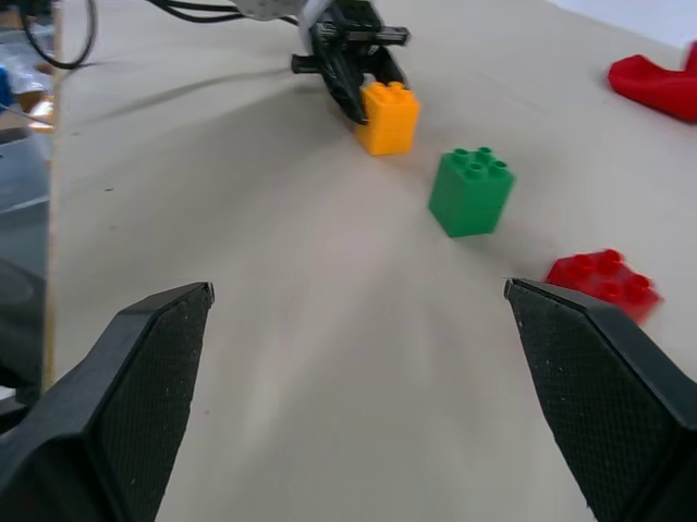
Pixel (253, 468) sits 15.1 cm from the camera.
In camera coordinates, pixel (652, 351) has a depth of 6.5 cm.
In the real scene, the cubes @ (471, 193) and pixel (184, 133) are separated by 20.4 cm, point to point.
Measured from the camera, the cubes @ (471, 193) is 22.4 cm away.
